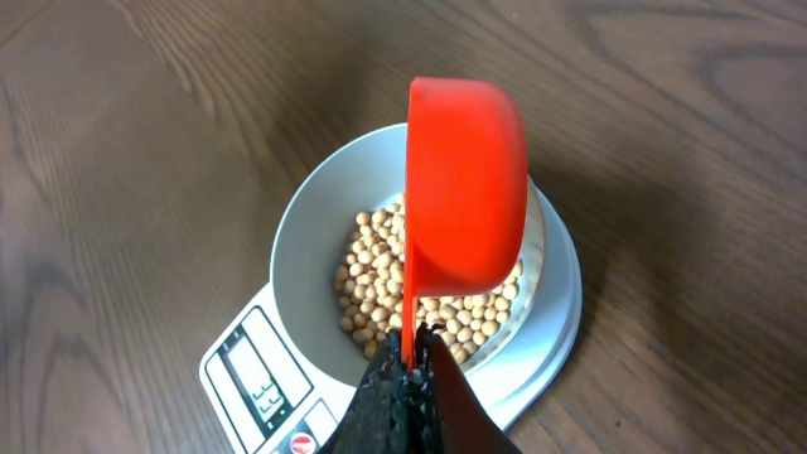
**quick check: the red measuring scoop at (467, 189) left or right of the tool tip
Tell me briefly.**
Right, as far as I can tell.

**How far ahead, along the approach direction, is the red measuring scoop at (467, 189) from the gripper fingers? Tell me briefly.**
Still 19 mm.

